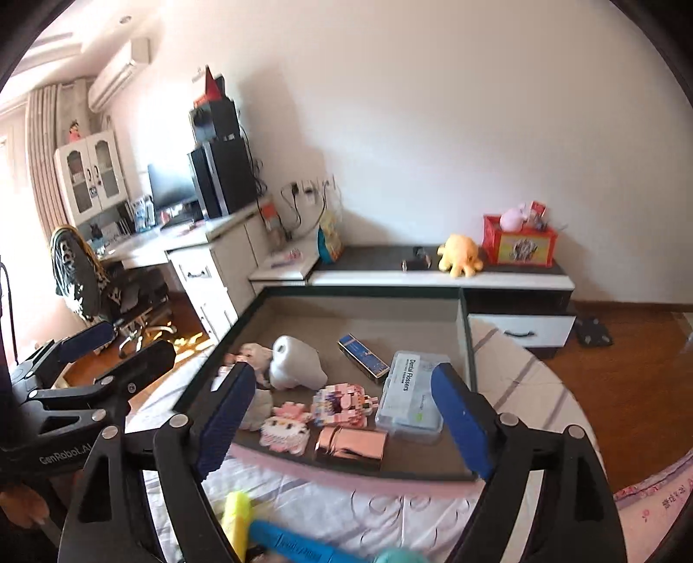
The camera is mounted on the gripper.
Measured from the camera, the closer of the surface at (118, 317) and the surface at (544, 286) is the surface at (544, 286).
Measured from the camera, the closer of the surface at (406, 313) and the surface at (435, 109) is the surface at (406, 313).
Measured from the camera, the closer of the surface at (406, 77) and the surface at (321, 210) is the surface at (406, 77).
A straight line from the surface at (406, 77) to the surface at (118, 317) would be 2124 mm long.
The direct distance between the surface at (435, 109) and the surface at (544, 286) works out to 903 mm.
